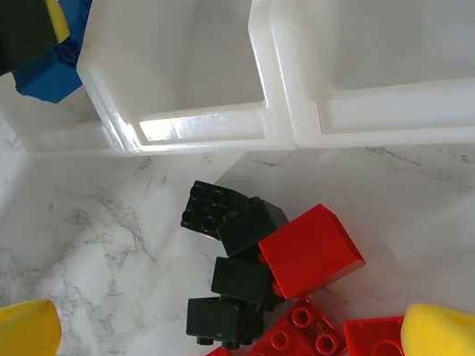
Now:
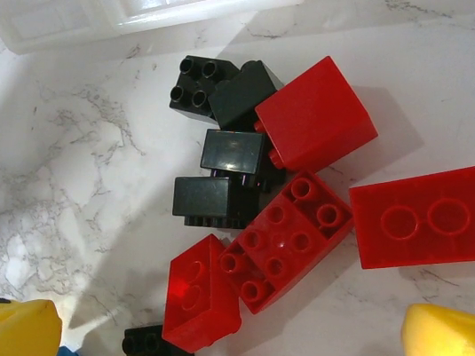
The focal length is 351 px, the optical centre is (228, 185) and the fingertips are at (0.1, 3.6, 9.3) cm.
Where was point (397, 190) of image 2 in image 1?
[385, 326]
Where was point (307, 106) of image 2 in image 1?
[304, 247]
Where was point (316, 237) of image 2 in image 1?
out of view
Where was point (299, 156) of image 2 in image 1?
[299, 292]
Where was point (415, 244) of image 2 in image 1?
out of view
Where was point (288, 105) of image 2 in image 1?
[288, 244]
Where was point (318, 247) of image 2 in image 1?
out of view
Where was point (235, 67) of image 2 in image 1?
[239, 193]
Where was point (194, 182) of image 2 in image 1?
[206, 304]
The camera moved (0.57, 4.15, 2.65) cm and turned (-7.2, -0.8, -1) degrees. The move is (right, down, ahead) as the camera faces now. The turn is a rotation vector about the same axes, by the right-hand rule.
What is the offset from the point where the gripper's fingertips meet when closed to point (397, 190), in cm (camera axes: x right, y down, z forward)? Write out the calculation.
Same point in image 1: (385, 326)
Lens distortion: small
Corrected for the turn = (385, 326) rotated by (7.2, 0.8, 1) degrees = (382, 280)
Parallax in y = 280 − 190 = 90 px
Pixels from centre = 280 − 185 = 95 px
Depth = (focal length × move down − pixels from centre × move ahead) / parallax = (351 × 4.15 − 95 × 2.65) / 90 = (1456.65 − 251.75) / 90 = 1204.9 / 90 = 13.4 cm
Right of the camera = (x − centre x) × depth / focal length = (397 − 228) × 13.4 / 351 = 6.5 cm
Down from the camera = (y − centre y) × depth / focal length = (190 − 185) × 13.4 / 351 = 0.2 cm
Offset = (right, down, depth) − fingertips = (6.5, 0.2, 13.4) − (0.1, 3.6, 9.3) = (6.4, -3.4, 4.1) cm
Between the fingers? no
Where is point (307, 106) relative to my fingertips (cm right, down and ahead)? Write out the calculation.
Same point in image 1: (304, 247)
Lens distortion: small
Corrected for the turn = (304, 247) rotated by (7.2, 0.8, 1) degrees = (307, 204)
Parallax in y = 204 − 106 = 98 px
Pixels from centre = 204 − 185 = 19 px
Depth = (focal length × move down − pixels from centre × move ahead) / parallax = (351 × 4.15 − 19 × 2.65) / 98 = (1456.65 − 50.35) / 98 = 1406.3 / 98 = 14.3 cm
Right of the camera = (x − centre x) × depth / focal length = (307 − 228) × 14.3 / 351 = 3.2 cm
Down from the camera = (y − centre y) × depth / focal length = (106 − 185) × 14.3 / 351 = -3.2 cm
Offset = (right, down, depth) − fingertips = (3.2, -3.2, 14.3) − (0.1, 3.6, 9.3) = (3.1, -6.8, 5.0) cm
Between the fingers? no
